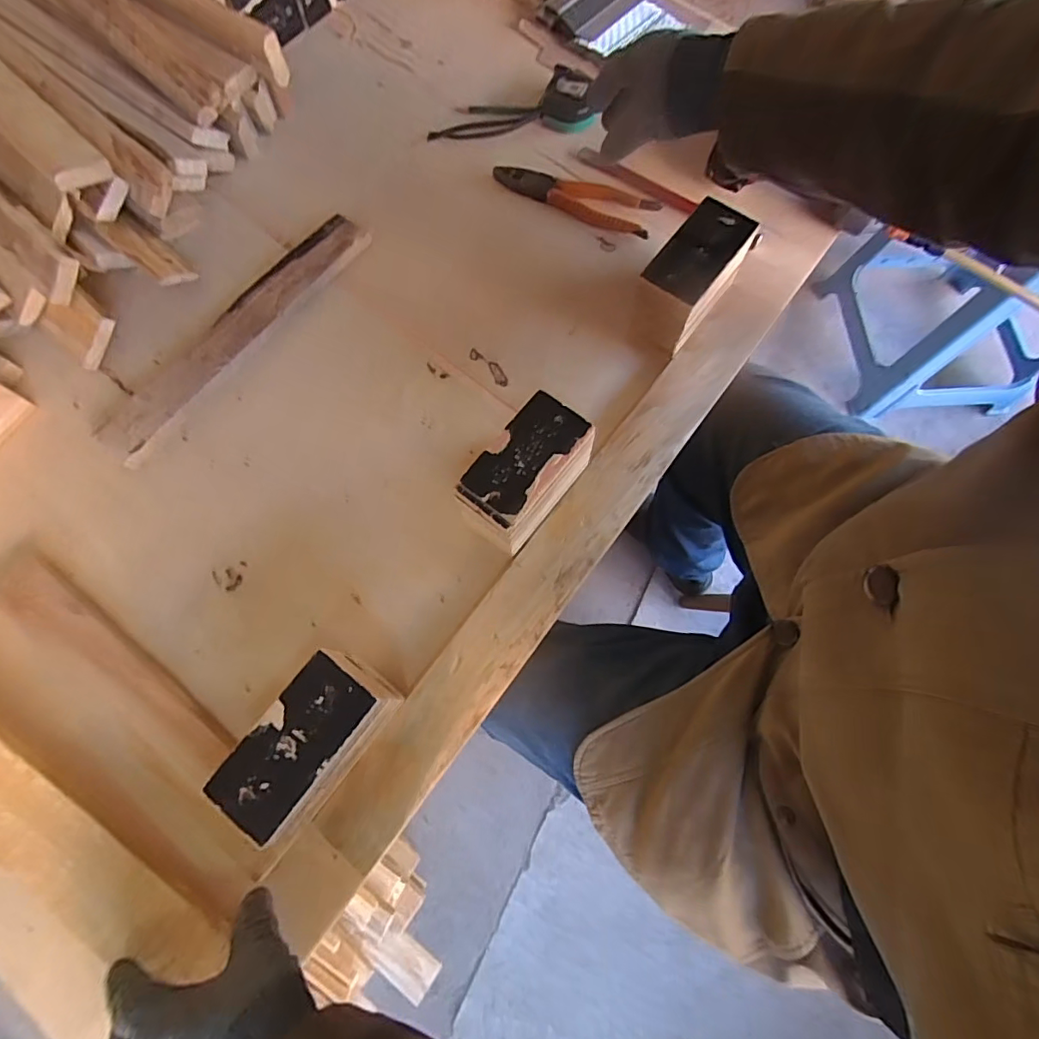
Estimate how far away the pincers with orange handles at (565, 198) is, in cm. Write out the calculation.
Edge pixels: (494, 179), (646, 230)
Physical size ~ 18.2 cm
Size in pixels = sqrt((646 - 494)**2 + (230 - 179)**2) = 160 px
Focal length ~ 520 px
Distance from the camera = focal length * physical size / size in pixels = 520 * 18.2 / 160 = 59.1 cm
